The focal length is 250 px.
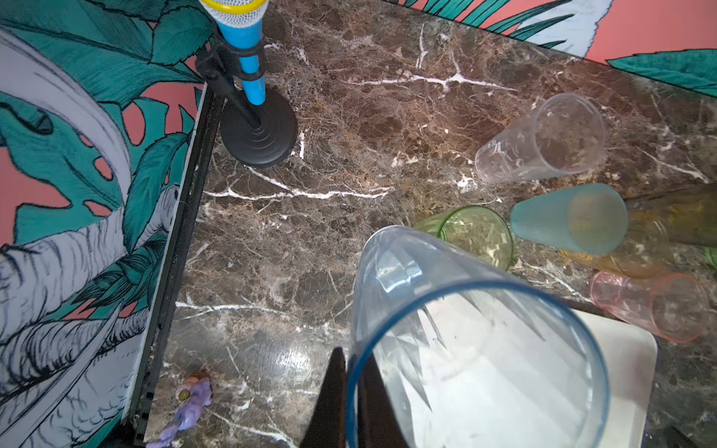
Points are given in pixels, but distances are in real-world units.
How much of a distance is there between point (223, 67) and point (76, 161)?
0.574 ft

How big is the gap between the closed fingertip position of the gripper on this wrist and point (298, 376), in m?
0.345

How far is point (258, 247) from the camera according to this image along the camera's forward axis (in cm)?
38.4

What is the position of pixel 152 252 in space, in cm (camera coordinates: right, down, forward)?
(-30.8, 5.1, 38.9)

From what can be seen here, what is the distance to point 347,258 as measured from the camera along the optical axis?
1.285 ft

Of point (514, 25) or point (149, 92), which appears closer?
point (149, 92)

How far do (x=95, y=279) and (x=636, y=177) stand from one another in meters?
0.808

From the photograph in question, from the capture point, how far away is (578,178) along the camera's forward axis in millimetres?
419

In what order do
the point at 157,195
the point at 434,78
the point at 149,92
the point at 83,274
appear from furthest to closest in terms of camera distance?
the point at 434,78 → the point at 157,195 → the point at 149,92 → the point at 83,274

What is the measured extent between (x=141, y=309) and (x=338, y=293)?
30.9 cm

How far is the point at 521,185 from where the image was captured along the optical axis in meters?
0.413

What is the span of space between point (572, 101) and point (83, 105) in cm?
50.7

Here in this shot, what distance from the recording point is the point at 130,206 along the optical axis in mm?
327

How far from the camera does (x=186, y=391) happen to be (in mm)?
345

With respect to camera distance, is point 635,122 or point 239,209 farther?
point 635,122

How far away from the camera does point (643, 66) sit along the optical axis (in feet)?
1.420

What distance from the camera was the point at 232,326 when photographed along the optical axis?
378mm

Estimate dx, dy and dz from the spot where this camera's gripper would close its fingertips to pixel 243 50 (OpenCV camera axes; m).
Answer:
(-0.088, -0.176, 0.108)

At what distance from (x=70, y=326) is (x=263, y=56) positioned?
34.6 centimetres

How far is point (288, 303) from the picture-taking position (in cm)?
38.4

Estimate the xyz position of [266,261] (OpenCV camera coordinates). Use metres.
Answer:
(-0.130, 0.063, 0.384)

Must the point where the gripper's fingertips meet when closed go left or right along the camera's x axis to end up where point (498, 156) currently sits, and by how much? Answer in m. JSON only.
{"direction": "right", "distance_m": 0.197}

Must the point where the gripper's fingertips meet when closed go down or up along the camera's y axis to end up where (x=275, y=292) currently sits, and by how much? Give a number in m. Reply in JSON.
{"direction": "down", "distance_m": 0.056}

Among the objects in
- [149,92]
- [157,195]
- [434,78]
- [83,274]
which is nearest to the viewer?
[83,274]

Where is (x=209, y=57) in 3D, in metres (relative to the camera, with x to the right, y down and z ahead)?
(-0.125, -0.131, 0.220)

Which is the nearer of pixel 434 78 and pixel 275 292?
pixel 275 292

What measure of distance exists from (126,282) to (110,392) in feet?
0.524
